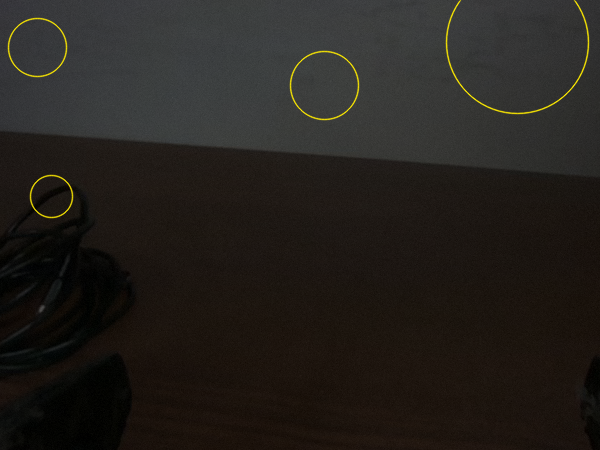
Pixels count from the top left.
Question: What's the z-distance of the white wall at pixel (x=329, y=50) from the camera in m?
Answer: 0.565 metres

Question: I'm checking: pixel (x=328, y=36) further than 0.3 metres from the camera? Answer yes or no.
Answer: yes

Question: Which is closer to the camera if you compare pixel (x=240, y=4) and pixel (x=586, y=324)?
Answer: pixel (x=586, y=324)

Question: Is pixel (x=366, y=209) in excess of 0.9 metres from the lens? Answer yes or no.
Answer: no

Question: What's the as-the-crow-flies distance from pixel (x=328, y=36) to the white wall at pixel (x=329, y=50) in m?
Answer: 0.017 metres

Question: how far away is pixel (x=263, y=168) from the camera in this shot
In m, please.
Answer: 0.599 metres

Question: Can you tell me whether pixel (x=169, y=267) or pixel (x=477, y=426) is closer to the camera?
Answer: pixel (x=477, y=426)

